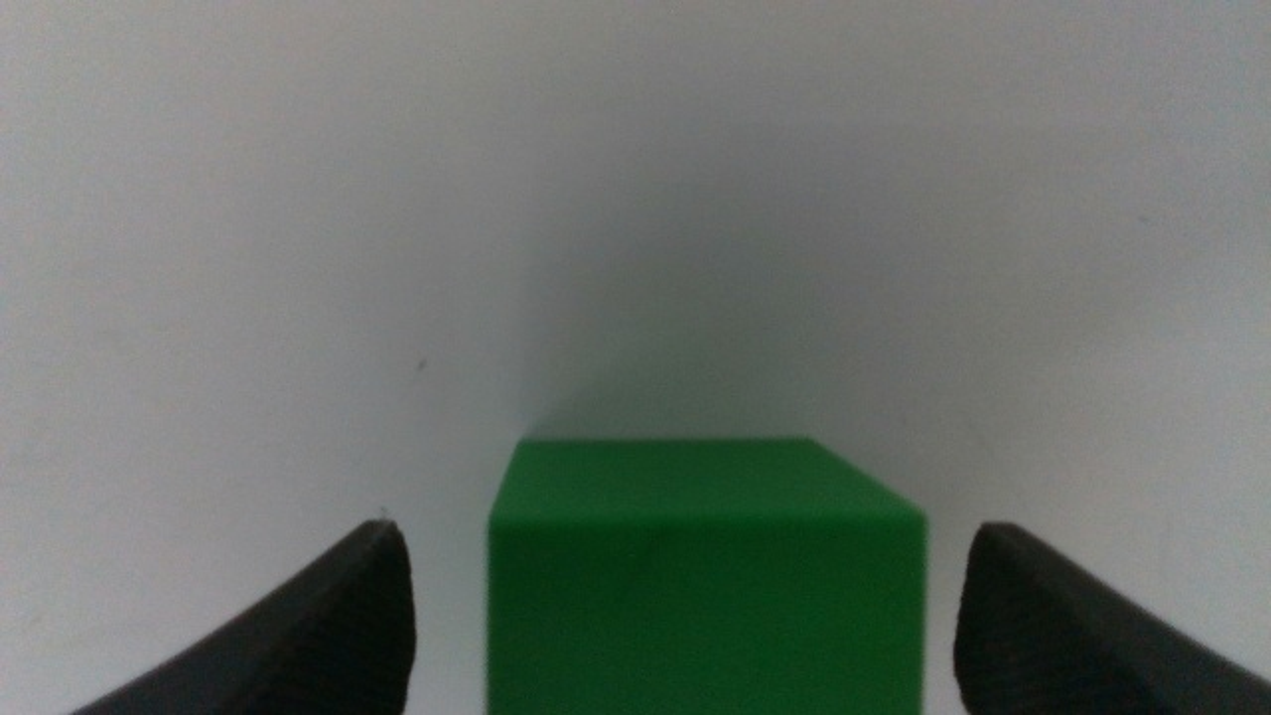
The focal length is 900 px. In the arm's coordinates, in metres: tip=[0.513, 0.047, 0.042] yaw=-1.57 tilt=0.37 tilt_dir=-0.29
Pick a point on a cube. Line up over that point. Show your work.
Cube: pixel (707, 576)
Where the gripper would land: (677, 604)
Error right in the image ~ 0.004 m
Error up in the image ~ 0.004 m
Image right, in the arm's axes = (cos(yaw), sin(yaw)) = (cos(-1.57), sin(-1.57)) = (0.001, -1.000)
Image up, in the arm's axes = (-sin(yaw), cos(yaw)) = (1.000, 0.001)
Move = error right * image right + error up * image up = 0.004 * (0.001, -1.000) + 0.004 * (1.000, 0.001) = (0.004, -0.004) m
Target = tip + move = (0.513, 0.047) + (0.004, -0.004) = (0.517, 0.043) m
Length of the move = sqrt(0.004**2 + (-0.004)**2) = 0.006 m
Already lined up (within 0.02 m)? 0.006 < 0.02, so yes
